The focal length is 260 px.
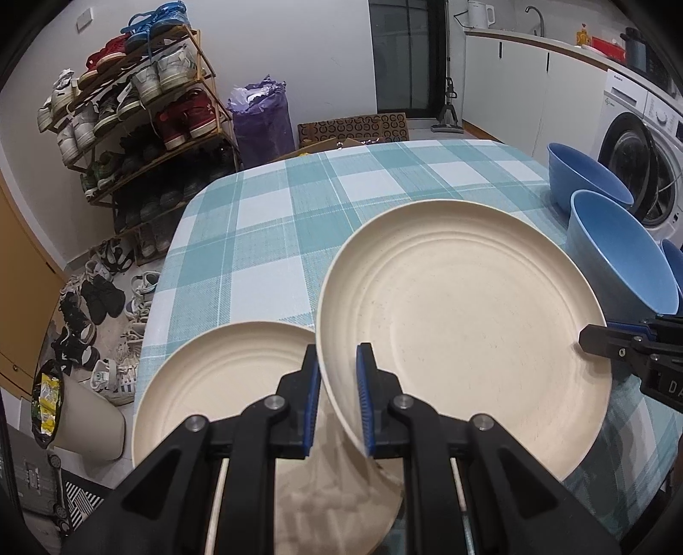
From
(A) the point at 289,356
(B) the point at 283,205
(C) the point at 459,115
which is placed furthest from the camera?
(C) the point at 459,115

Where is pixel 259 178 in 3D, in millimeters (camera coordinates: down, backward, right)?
(-174, -397, -133)

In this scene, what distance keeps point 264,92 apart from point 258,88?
0.167 meters

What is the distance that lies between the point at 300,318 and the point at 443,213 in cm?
14.4

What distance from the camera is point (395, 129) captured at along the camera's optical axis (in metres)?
1.020

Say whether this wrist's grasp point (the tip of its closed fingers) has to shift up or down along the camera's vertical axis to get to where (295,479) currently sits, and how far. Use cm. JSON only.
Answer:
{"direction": "down", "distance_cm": 9.4}

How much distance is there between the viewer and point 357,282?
6.09 inches

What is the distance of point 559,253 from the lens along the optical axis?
0.147m

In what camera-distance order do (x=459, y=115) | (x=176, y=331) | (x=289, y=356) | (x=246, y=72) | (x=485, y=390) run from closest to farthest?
(x=485, y=390) → (x=289, y=356) → (x=176, y=331) → (x=246, y=72) → (x=459, y=115)

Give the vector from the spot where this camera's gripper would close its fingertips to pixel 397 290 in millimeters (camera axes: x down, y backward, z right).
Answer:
(-30, -30, 36)

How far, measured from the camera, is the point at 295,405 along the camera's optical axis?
0.080m

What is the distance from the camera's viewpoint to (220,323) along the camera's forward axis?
0.223m

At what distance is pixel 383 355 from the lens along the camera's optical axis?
13.8cm

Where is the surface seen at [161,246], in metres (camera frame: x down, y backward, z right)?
(-0.164, -0.980, -0.800)

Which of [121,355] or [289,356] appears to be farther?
[121,355]

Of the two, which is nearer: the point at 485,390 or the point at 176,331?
the point at 485,390

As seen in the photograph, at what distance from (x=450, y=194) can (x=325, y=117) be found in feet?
2.978

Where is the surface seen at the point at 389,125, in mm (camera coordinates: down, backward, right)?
(-707, -1009, 227)

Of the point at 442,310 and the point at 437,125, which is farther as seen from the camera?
the point at 437,125

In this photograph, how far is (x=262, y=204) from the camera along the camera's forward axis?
342 mm

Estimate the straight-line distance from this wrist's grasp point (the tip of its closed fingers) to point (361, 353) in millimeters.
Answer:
21

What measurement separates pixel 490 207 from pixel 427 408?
16.8cm

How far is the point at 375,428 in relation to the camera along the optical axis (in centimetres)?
7.0

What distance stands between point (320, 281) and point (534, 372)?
0.193m

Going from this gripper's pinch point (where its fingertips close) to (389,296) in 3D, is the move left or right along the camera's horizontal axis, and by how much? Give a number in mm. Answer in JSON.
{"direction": "right", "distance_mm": 31}

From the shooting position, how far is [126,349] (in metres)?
0.628

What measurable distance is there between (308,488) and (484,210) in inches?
9.29
